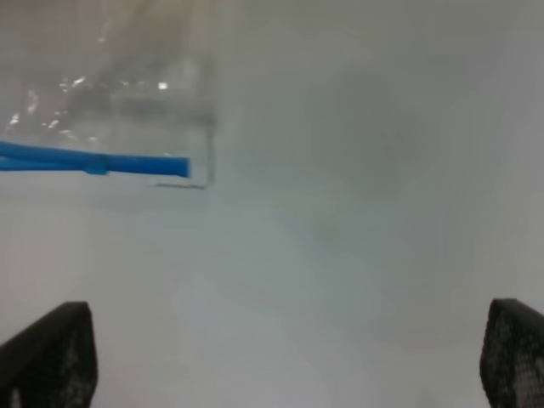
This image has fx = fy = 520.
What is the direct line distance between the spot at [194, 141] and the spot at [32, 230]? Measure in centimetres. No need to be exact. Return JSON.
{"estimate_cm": 12}
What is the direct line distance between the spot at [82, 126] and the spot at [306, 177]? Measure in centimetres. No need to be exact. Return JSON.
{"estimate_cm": 15}
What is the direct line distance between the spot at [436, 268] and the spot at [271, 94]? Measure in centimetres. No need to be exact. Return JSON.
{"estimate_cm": 13}
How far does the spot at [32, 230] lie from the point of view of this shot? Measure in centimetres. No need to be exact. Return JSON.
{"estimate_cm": 33}
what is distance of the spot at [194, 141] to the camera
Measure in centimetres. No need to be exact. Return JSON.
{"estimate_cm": 31}
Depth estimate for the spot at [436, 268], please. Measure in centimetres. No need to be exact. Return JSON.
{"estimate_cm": 27}
